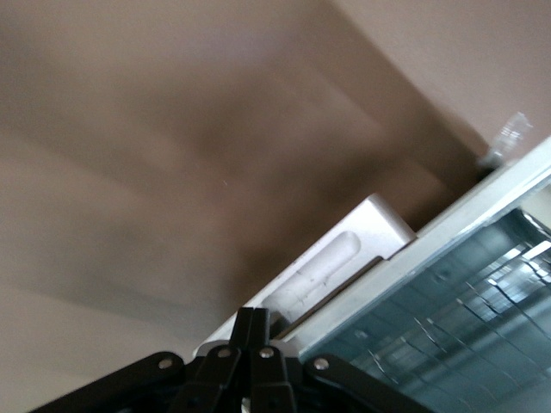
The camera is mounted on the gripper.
Which sits further from the lens, the point at (170,88) or the point at (150,222)?
Answer:
point at (150,222)
How far is the silver bar handle located at (331,262) located from the point at (150,222)? (Unit: cm)
Answer:
14.0
What is the depth value of the point at (373,249)? (Unit: cm)
Answer:
20.0
Looking at this photo, what's the depth of the point at (14,69)? (Unit: cm)
Answer:
18.0
